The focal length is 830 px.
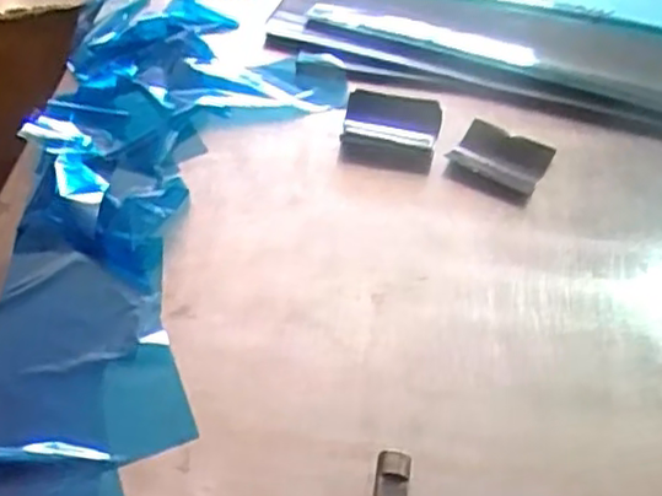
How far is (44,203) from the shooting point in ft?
1.813

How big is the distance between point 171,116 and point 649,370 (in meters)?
0.370

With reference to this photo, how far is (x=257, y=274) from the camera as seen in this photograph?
50.7 cm

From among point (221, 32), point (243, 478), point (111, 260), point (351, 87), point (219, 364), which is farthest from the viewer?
point (221, 32)

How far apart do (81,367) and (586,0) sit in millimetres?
489

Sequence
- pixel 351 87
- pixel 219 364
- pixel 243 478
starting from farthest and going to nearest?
pixel 351 87, pixel 219 364, pixel 243 478

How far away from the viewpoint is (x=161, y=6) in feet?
2.301

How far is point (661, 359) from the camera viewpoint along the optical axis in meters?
0.448

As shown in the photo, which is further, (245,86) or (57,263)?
(245,86)

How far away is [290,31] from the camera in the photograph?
662 mm

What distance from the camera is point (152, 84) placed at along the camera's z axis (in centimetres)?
63.8

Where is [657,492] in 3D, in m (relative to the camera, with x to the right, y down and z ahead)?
(0.158, 0.118, 0.399)

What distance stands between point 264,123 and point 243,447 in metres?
0.262

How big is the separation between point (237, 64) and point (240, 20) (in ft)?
0.291

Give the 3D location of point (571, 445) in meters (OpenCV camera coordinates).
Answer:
(0.121, 0.099, 0.418)

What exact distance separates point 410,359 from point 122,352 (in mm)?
161

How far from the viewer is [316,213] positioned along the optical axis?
54.1cm

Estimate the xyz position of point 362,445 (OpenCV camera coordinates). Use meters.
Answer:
(0.016, 0.101, 0.424)

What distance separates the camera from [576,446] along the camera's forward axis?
417 millimetres

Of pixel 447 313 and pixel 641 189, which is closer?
pixel 447 313

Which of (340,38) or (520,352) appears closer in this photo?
(520,352)

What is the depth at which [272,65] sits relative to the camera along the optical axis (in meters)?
0.653

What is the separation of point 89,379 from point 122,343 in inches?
1.11
